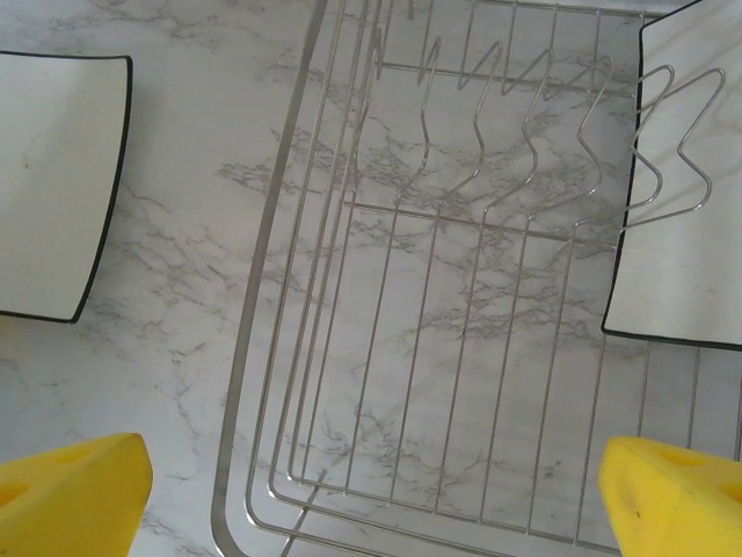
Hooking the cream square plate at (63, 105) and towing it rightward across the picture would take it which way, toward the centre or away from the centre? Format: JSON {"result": "toward the centre"}
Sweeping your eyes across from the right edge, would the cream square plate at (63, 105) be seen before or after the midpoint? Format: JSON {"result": "after"}
